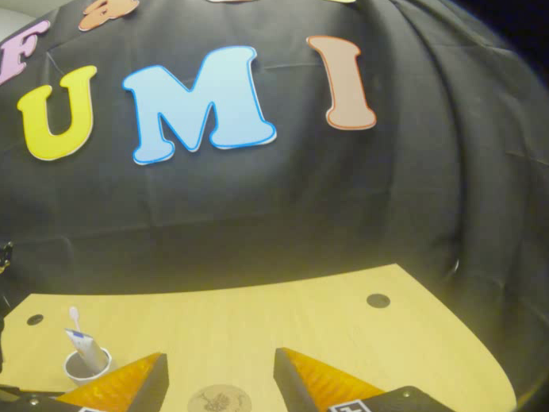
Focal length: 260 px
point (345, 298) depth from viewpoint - 51.2 cm
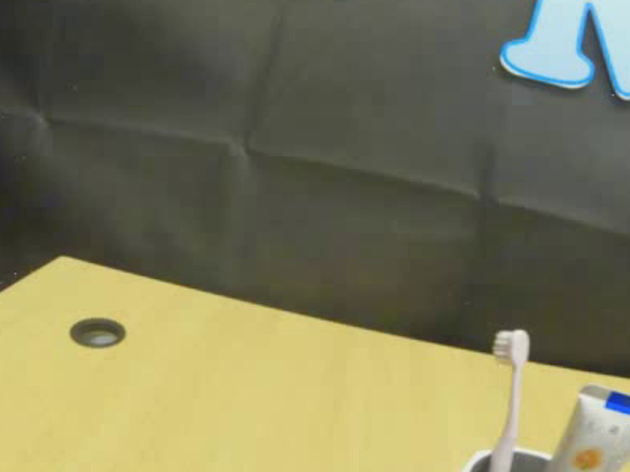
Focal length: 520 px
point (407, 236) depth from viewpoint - 75.2 cm
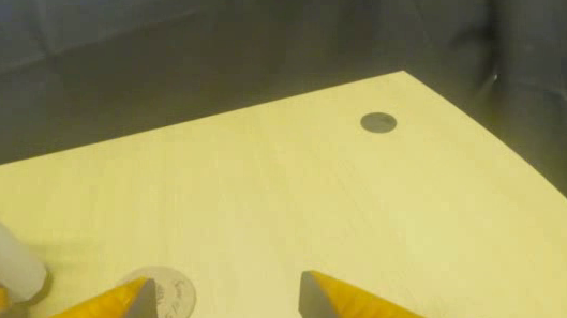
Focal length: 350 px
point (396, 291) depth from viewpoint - 28.3 cm
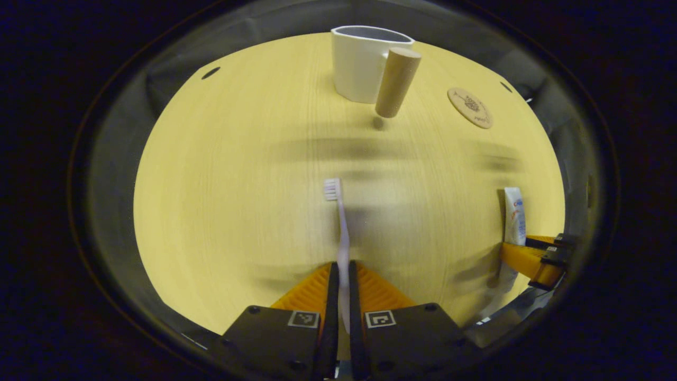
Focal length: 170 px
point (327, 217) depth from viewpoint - 15.1 cm
